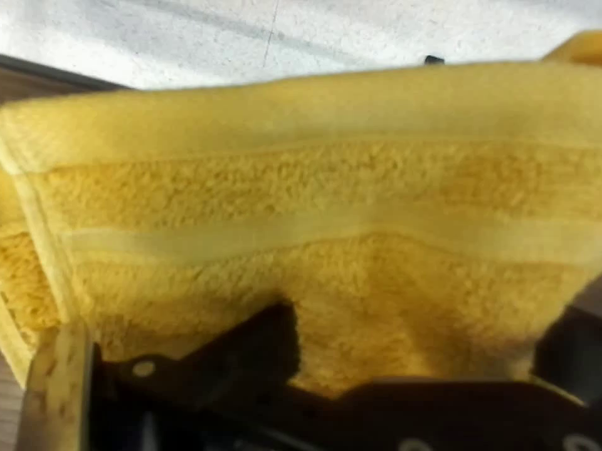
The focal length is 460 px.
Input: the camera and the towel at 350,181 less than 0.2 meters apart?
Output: Yes
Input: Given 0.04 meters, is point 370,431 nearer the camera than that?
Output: No
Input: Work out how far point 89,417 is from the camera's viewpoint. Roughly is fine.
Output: 0.08 meters
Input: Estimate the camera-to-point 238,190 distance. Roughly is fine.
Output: 0.12 meters
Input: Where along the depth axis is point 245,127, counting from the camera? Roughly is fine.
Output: 0.11 meters
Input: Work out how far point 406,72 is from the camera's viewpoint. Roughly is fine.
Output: 0.11 meters
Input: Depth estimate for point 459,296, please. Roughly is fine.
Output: 0.12 meters
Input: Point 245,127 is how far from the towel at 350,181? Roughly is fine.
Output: 0.03 meters
